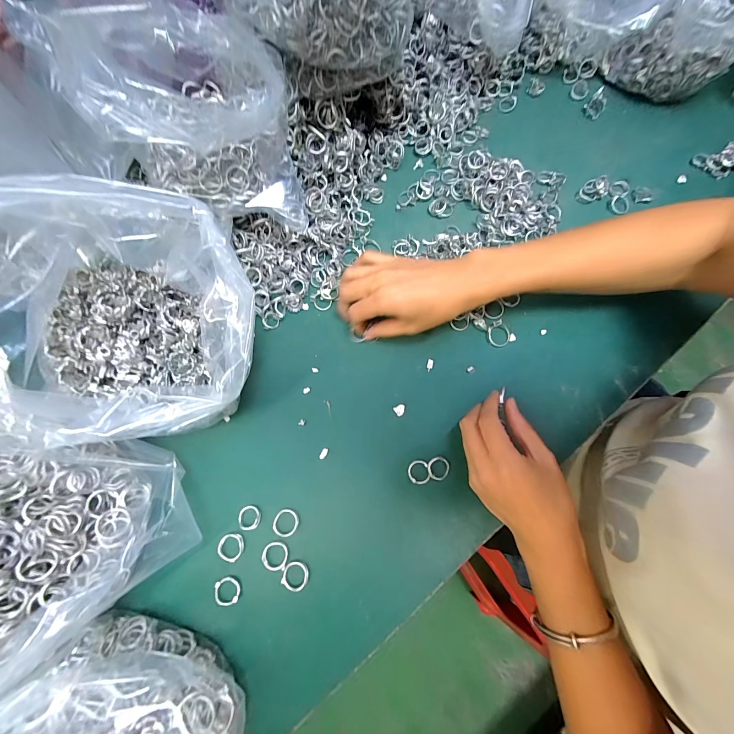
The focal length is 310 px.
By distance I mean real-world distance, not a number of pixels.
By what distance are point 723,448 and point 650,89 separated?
0.490 metres

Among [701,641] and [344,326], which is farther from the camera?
[344,326]

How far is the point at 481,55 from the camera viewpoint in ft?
1.320

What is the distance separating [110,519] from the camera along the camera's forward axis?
0.842 feet

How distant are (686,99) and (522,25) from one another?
0.249m

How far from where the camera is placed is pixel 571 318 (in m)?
0.333

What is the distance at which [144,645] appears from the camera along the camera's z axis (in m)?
0.242

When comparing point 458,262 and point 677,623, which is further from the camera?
point 458,262

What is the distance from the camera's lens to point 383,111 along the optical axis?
37.8 cm

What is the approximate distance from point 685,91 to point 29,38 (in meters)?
0.767

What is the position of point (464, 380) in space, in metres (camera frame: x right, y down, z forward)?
(0.099, 0.014, 0.318)

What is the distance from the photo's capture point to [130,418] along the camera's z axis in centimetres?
22.4

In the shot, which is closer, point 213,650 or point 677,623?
point 677,623

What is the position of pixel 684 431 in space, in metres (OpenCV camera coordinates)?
(0.210, 0.043, 0.207)

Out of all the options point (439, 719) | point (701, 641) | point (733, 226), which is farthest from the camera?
point (439, 719)

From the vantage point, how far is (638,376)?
1.018 ft

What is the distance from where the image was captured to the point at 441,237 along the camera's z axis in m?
0.354

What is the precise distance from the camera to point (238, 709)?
0.753ft

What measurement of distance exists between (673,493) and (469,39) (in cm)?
53.8

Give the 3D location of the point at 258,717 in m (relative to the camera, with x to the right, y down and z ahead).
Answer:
(-0.083, 0.268, 0.240)

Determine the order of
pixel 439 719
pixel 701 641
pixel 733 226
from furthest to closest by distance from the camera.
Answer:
pixel 439 719 > pixel 733 226 > pixel 701 641

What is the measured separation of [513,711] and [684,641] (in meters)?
1.010
